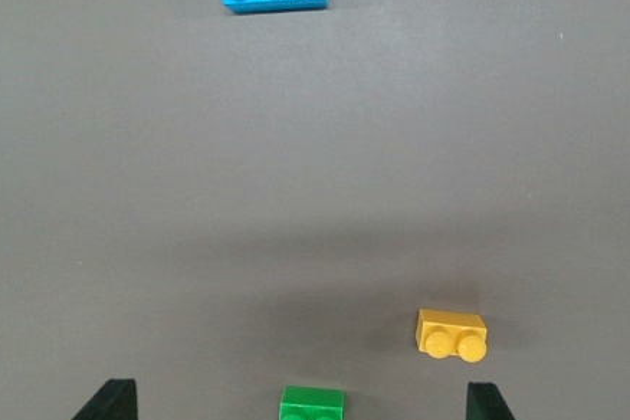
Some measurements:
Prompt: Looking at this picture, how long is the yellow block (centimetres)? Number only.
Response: 6.6

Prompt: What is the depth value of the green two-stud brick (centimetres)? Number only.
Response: 55.0

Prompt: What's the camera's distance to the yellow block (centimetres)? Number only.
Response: 52.6

